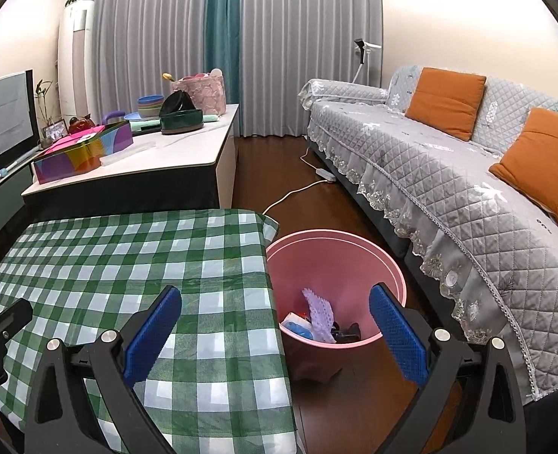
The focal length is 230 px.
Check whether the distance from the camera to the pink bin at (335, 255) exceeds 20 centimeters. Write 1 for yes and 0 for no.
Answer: 1
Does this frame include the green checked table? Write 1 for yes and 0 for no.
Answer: 1
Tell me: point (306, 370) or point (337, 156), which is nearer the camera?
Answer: Of the two, point (306, 370) and point (337, 156), the one nearest the camera is point (306, 370).
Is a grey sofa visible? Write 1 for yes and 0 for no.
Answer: 1
